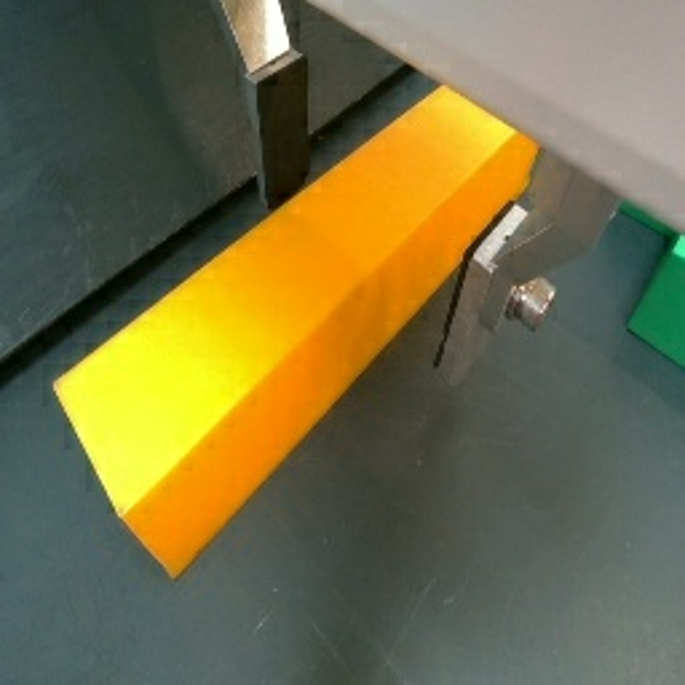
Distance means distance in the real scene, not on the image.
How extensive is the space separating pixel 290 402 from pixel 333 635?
4.9 centimetres

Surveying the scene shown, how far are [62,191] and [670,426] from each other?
22.4cm

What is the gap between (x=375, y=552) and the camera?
122mm

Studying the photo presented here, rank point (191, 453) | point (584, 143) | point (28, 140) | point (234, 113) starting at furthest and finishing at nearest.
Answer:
point (234, 113)
point (28, 140)
point (191, 453)
point (584, 143)

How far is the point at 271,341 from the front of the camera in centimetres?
11.2

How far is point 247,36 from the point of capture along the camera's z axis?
0.121m

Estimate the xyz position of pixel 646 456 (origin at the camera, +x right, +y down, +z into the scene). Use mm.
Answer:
(102, 27, 136)

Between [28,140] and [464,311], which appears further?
[28,140]

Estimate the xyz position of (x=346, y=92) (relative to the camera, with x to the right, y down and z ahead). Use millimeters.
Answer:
(7, -103, 225)

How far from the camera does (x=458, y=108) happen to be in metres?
0.170

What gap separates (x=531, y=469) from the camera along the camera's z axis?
134 millimetres

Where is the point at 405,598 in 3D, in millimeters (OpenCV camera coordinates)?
(20, 53, 116)

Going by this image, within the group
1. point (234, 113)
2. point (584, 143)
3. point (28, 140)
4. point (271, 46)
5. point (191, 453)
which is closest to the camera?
point (584, 143)

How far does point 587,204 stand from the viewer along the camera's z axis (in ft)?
0.270

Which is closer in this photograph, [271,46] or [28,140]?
[271,46]

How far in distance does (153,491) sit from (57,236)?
0.331 ft

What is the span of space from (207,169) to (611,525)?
0.180m

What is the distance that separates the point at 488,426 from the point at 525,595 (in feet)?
0.133

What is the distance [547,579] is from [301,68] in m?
0.135

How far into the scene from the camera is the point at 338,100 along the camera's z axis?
0.731 ft

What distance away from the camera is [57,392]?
10.4 cm

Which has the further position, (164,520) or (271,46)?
(271,46)

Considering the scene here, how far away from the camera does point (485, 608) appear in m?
0.114
